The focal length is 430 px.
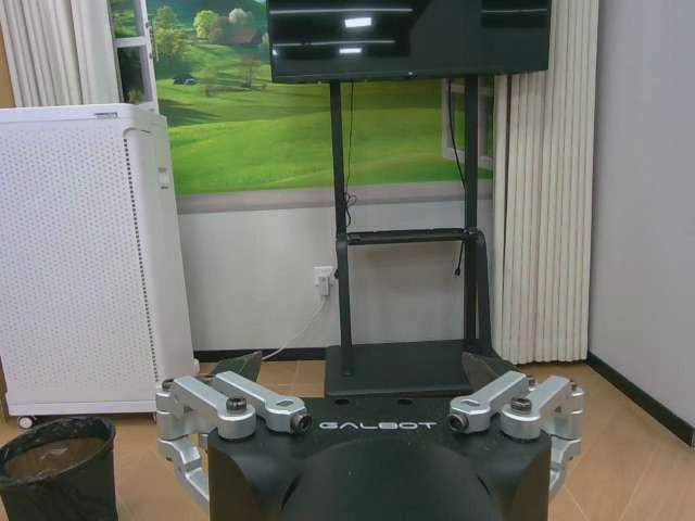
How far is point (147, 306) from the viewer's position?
138.4cm

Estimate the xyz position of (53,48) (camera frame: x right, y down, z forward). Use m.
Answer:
(-1.076, -0.809, 1.577)

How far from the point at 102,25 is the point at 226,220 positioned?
0.868 m

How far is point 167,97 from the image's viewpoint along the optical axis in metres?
1.749

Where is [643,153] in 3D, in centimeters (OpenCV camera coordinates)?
(98.6, -36.3, 137.8)

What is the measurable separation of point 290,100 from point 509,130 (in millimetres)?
873

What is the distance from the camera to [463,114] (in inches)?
67.88

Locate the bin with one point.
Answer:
(57,468)

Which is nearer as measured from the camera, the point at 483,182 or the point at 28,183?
the point at 28,183

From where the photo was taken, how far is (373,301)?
1895 millimetres

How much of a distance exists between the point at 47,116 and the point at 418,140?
1.296 m

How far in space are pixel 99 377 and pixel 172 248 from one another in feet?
1.641

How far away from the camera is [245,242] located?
6.108 feet

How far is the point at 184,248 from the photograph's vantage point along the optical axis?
1865 mm

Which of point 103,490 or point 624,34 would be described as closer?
point 103,490

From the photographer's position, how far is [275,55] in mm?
1443

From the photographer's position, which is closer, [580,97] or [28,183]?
[28,183]

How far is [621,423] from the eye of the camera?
137.4 cm
